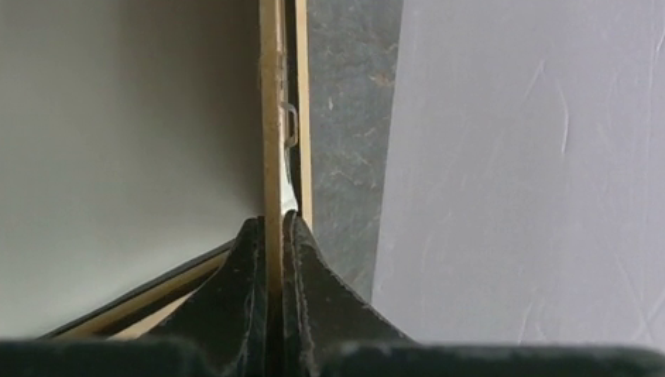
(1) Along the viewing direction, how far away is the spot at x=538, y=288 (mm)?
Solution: 593 millimeters
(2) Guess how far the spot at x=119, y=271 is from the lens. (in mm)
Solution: 287 millimeters
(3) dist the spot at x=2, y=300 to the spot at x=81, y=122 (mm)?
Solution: 81 millimeters
